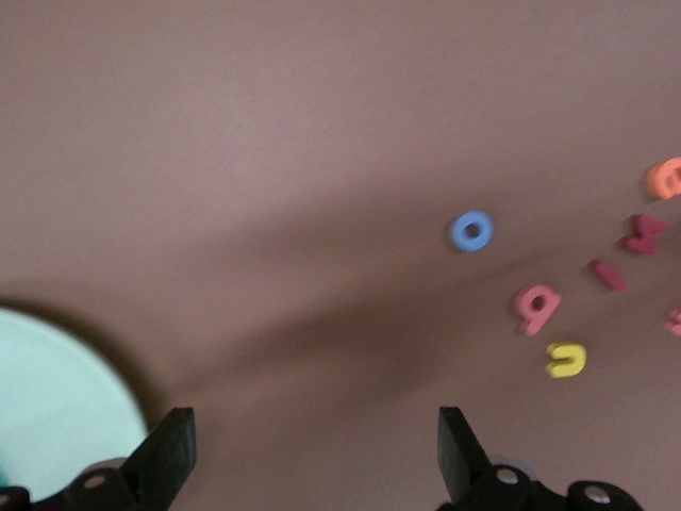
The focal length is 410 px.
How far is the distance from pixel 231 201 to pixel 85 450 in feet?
0.619

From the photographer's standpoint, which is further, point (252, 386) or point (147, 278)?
point (252, 386)

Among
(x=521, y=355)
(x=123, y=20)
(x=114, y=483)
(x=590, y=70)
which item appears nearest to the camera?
(x=114, y=483)

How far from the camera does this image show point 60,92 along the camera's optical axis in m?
0.232

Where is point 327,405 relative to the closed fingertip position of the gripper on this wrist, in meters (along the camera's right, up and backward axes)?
(-0.001, -0.038, -0.121)

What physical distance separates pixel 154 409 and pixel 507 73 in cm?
31.3

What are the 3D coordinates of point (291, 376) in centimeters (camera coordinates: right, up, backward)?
(-3.6, -7.8, -27.8)

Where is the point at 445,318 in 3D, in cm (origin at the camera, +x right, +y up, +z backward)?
(6.9, -4.0, -28.1)

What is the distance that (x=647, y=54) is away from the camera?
259 mm

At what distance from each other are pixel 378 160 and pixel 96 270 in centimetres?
18.7

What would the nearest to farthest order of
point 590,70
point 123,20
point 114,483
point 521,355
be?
1. point 114,483
2. point 123,20
3. point 590,70
4. point 521,355

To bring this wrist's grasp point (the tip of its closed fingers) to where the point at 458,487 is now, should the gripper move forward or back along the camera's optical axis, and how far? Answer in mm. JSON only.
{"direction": "back", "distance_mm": 43}

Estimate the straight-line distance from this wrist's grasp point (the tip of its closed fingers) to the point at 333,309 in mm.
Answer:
112

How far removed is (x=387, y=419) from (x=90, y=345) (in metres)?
0.203

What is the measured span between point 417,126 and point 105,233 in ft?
0.662

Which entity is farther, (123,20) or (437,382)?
(437,382)

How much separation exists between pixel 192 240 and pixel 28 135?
0.107 m

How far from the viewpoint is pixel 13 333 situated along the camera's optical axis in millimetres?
241

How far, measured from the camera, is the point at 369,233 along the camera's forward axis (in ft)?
0.869

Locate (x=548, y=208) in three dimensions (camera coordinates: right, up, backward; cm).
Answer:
(13.6, 3.5, -27.3)

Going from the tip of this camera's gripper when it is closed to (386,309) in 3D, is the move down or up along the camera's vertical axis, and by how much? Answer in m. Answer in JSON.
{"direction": "up", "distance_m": 0.029}

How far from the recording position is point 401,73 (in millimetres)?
248

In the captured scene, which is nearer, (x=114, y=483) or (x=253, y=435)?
(x=114, y=483)

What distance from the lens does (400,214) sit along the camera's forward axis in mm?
264

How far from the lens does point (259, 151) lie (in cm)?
24.9

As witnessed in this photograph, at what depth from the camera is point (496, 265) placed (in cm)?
27.8

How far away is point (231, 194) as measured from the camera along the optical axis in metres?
0.252
